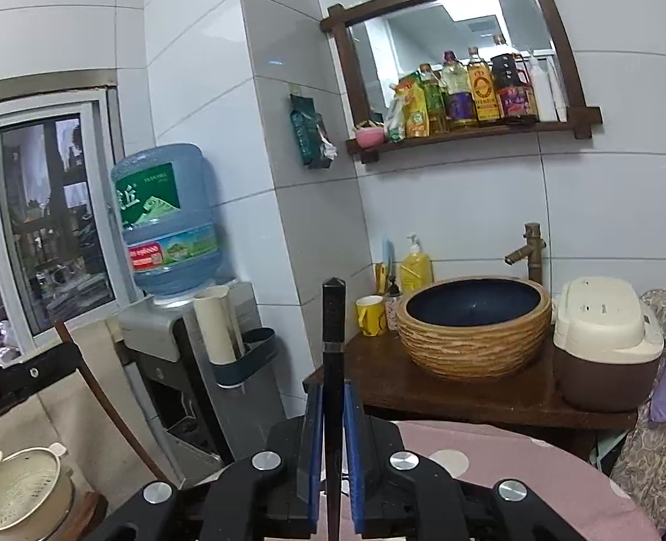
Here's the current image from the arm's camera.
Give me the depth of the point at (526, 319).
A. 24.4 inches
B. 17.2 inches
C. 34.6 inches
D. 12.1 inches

A. 24.4 inches

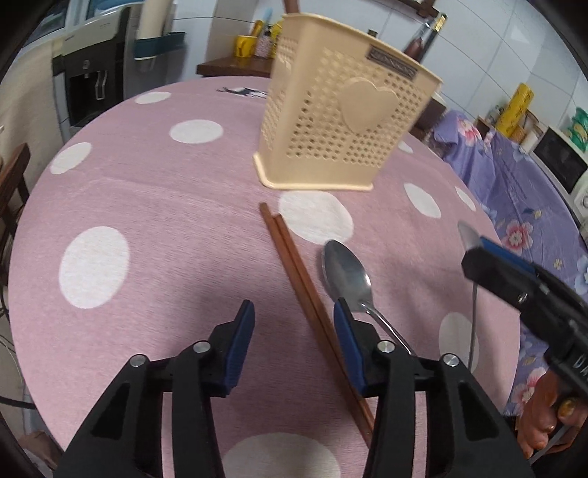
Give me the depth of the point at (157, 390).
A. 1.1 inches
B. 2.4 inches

B. 2.4 inches

